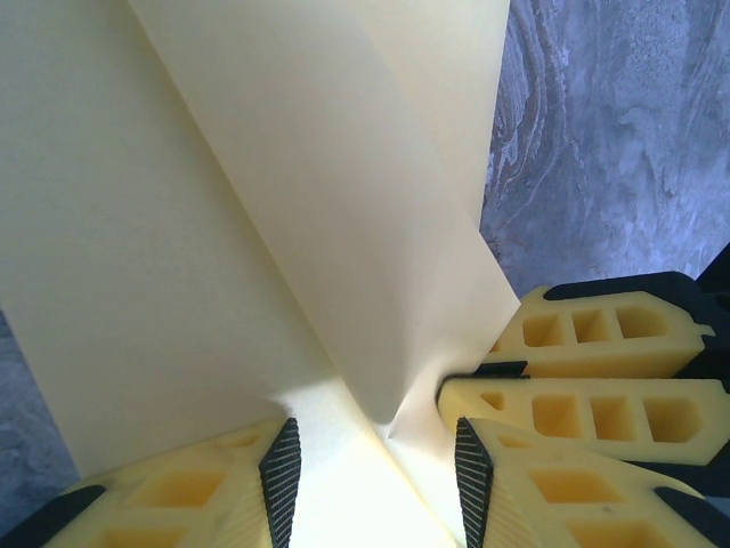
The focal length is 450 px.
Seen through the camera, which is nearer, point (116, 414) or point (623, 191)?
point (116, 414)

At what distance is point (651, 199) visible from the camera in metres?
0.226

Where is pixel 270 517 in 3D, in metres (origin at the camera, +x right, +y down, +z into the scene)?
(-0.016, 0.039, 0.072)

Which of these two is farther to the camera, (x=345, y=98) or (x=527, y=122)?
(x=527, y=122)

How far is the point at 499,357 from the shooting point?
4.61 inches

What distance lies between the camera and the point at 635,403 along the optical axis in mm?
98

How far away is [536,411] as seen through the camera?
10.6 cm

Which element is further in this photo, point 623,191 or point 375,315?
point 623,191

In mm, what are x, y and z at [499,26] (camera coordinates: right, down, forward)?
(29, -55, 99)

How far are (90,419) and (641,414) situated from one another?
0.343ft

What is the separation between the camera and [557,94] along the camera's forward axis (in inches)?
4.98

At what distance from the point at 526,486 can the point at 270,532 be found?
0.041m

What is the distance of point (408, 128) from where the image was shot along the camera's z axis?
0.290 ft

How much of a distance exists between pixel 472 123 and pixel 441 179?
16 millimetres

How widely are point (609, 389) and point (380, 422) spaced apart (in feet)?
0.179

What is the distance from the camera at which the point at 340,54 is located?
0.072 m

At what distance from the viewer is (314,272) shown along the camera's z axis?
84mm

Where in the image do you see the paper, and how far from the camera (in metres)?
[229, 228], 0.070 metres
